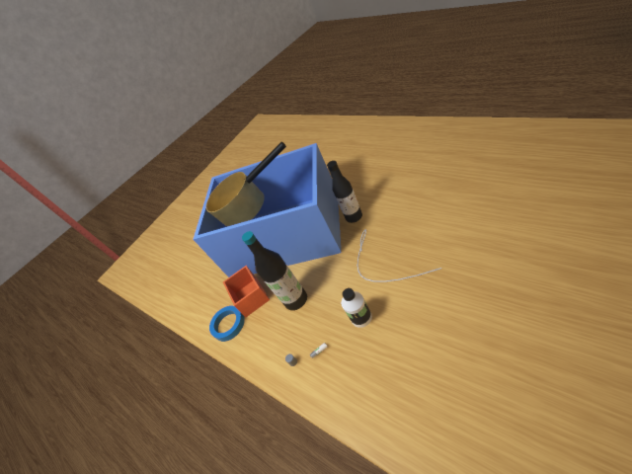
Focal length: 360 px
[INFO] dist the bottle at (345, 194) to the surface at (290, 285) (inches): 13
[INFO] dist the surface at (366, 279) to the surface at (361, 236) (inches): 7
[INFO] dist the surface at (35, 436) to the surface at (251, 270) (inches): 75
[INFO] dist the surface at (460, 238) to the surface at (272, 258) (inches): 21
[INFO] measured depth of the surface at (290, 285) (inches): 39
